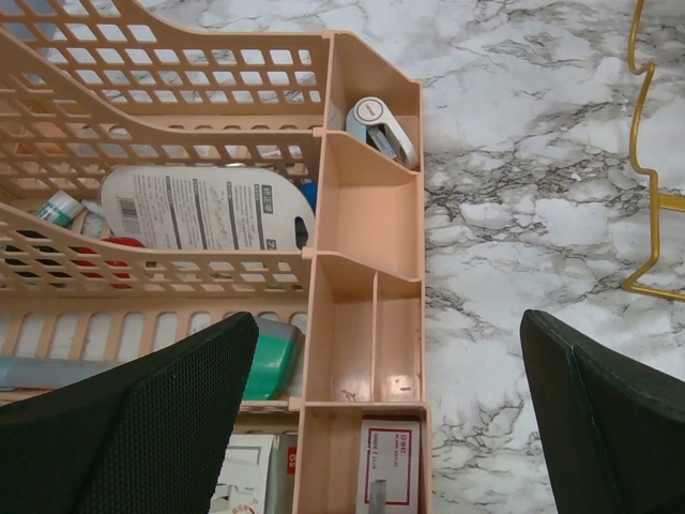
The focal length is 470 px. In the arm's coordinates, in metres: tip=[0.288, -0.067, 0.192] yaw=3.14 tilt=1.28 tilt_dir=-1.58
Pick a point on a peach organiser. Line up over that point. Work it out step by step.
Peach organiser: at (70, 122)
Where the gripper would land: (393, 393)
Gap right in the image: about -0.194 m
Gap up in the image: about 0.146 m
Image right, in the arm's axes = (cos(yaw), sin(yaw)) = (cos(3.14), sin(3.14)) = (-1.000, 0.002)
Image up, in the arm's axes = (-sin(yaw), cos(yaw)) = (-0.002, -1.000)
Move = gap right * image right + gap up * image up = -0.194 * (-1.000, 0.002) + 0.146 * (-0.002, -1.000) = (0.194, -0.146) m
Target = tip + move = (0.288, -0.067) + (0.194, -0.146) = (0.482, -0.213) m
Distance to move = sqrt(0.194^2 + (-0.146)^2) = 0.243 m
Lined up before the move (within 0.02 m)? 0.243 >= 0.02, so no
